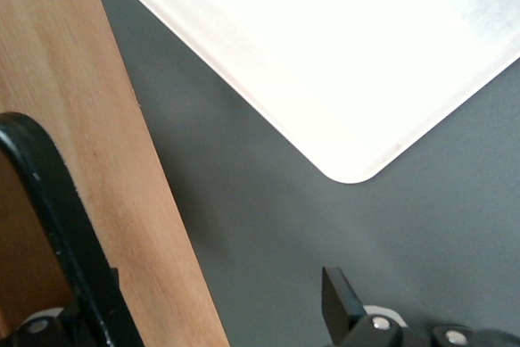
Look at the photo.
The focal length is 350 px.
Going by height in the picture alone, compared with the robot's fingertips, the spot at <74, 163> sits higher.
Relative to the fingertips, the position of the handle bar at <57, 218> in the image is higher.
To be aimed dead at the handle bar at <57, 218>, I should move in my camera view up.
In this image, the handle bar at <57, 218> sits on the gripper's left.
